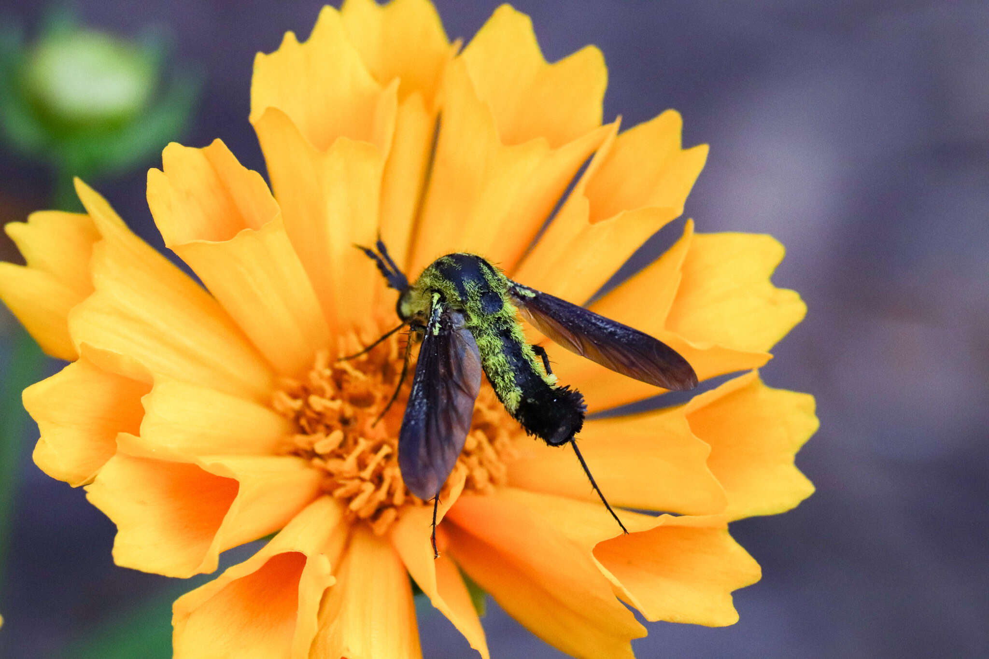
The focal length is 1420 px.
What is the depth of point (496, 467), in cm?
8.4
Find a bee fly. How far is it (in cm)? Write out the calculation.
Pixel: (510, 363)
Endpoints: (350, 357), (691, 369)
Size in pixels = √((691 - 350)² + (369 - 357)²) = 341 px
Actual size ≈ 1.9 cm
Distance = focal length × actual size / size in pixels = 1420 × 1.9 / 341 = 7.9 cm
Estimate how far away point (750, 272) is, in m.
0.084
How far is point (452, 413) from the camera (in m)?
0.072
